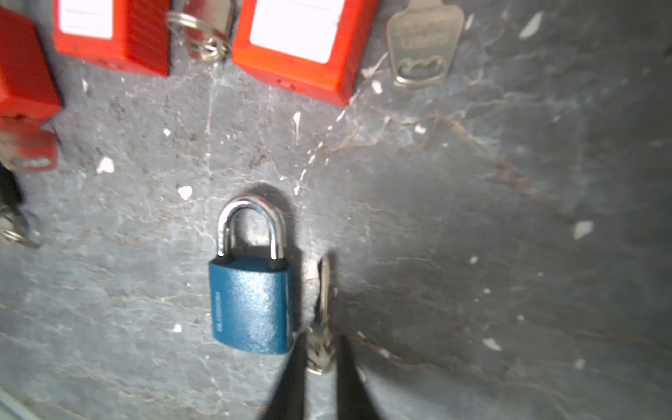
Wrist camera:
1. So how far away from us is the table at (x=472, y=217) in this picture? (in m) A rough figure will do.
0.08 m.
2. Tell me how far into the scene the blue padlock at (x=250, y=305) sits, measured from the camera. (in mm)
98 mm.
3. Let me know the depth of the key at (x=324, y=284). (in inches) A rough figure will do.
4 in.
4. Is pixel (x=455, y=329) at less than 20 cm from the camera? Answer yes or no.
Yes.
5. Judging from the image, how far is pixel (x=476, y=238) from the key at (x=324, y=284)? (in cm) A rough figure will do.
6 cm.
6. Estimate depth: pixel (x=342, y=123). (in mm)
91 mm.
